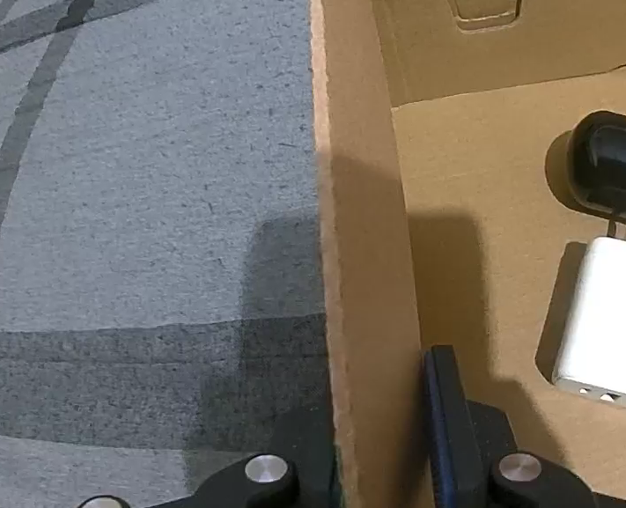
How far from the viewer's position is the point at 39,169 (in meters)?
0.293

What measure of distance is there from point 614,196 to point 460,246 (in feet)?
0.199

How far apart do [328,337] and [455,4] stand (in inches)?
6.02

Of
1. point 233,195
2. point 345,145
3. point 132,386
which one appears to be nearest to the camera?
point 345,145

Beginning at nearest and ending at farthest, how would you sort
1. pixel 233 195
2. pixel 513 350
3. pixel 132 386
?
pixel 513 350
pixel 132 386
pixel 233 195

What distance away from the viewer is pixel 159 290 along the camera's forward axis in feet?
0.765

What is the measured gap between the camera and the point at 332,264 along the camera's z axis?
9.4 centimetres

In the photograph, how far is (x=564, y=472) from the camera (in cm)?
7.2

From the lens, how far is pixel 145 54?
31.3 cm

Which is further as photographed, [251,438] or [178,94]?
[178,94]

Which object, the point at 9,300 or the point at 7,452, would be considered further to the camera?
the point at 9,300

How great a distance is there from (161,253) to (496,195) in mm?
148

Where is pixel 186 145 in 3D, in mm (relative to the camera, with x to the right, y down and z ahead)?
(-65, -54, 267)

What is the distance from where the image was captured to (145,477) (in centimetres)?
19.8

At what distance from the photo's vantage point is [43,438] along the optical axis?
21.7cm

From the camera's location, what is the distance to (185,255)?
238 millimetres

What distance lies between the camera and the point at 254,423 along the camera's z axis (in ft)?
0.646

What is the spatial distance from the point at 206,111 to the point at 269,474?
228 mm

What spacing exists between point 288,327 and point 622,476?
0.442ft

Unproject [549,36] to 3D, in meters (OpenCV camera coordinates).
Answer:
(0.095, -0.089, 0.195)

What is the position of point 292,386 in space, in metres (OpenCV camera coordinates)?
(-0.008, 0.049, 0.199)

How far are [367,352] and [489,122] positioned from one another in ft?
0.514

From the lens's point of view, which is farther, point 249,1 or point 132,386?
point 249,1
